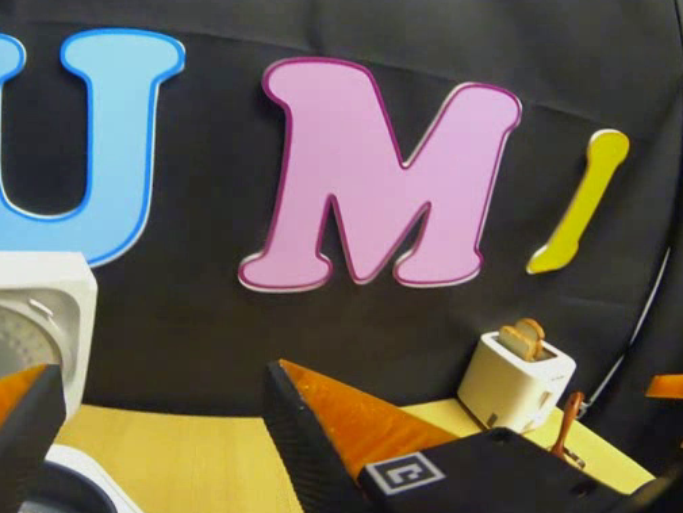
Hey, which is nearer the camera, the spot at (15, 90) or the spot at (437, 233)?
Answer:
the spot at (15, 90)
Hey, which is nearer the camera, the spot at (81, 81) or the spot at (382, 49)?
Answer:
the spot at (81, 81)
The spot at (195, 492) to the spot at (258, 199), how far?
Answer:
roughly 48.4 cm
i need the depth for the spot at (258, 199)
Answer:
roughly 49.4 cm
